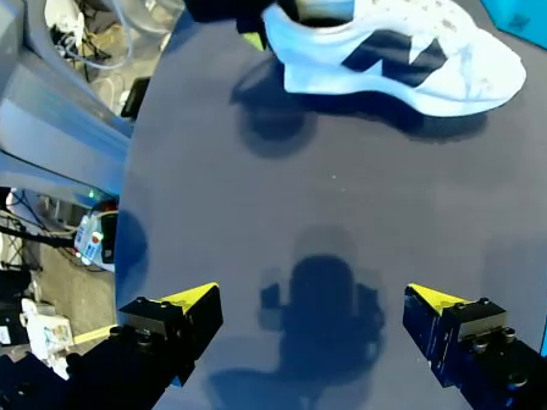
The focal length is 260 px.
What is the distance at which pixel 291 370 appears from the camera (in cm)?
25.7

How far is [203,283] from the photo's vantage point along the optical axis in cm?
29.6

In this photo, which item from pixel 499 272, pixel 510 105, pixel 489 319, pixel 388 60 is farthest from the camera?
pixel 510 105

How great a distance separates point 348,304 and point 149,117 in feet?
1.26

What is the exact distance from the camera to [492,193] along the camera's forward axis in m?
0.24

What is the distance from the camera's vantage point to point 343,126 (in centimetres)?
29.1

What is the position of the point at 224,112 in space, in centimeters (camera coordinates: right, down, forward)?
(-7.0, -12.3, 32.9)

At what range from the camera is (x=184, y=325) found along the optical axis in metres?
0.09

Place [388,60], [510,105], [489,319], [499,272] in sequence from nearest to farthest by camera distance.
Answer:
[489,319] < [388,60] < [499,272] < [510,105]

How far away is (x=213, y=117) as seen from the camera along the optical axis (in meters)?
0.33

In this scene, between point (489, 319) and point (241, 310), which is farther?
point (241, 310)

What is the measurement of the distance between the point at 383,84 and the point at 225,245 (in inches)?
9.86

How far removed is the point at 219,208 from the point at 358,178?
0.549 feet

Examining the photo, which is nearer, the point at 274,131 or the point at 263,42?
the point at 263,42

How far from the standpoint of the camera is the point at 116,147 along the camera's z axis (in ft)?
2.06

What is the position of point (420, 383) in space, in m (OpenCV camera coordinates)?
(0.167, 0.224, 0.219)

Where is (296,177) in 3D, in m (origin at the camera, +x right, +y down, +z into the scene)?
(0.026, -0.031, 0.293)

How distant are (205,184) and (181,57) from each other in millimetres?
244

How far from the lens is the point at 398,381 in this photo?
226 mm

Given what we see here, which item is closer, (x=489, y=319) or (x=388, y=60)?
(x=489, y=319)

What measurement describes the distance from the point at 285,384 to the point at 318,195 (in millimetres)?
233

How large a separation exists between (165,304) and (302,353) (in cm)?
22.7

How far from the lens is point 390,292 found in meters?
0.25
